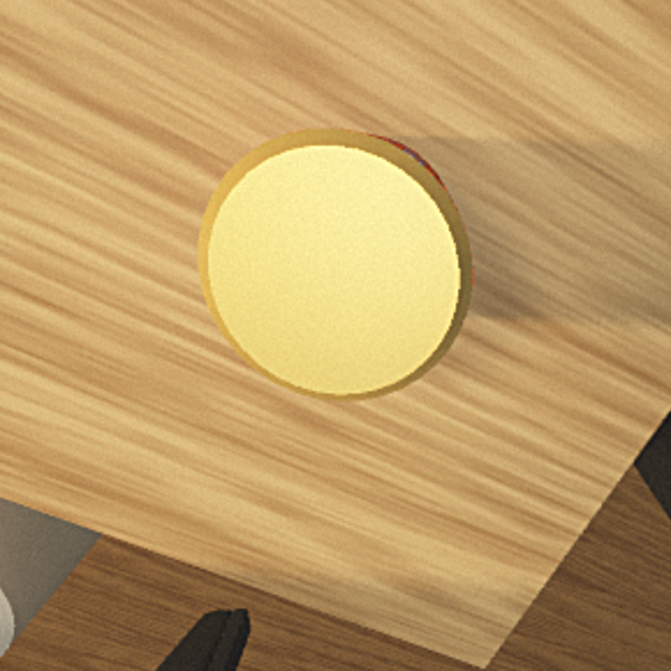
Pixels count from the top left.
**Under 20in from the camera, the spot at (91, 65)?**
Yes.

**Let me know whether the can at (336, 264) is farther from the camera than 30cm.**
No.

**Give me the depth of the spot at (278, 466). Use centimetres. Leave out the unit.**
31.0

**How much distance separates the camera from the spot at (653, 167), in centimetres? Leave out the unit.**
24.2

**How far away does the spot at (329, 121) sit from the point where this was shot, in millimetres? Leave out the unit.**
259

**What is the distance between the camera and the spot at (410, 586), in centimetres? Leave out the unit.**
32.2

